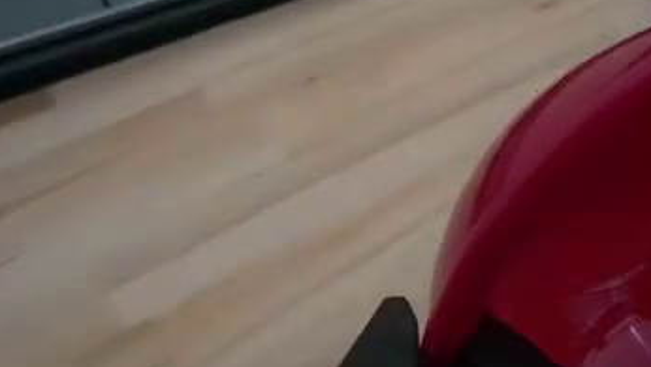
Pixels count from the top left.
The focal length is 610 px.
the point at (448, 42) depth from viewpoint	449mm
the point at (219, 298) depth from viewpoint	328mm
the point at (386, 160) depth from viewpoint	388mm
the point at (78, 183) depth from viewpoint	351mm
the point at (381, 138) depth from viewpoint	396mm
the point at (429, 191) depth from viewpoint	381mm
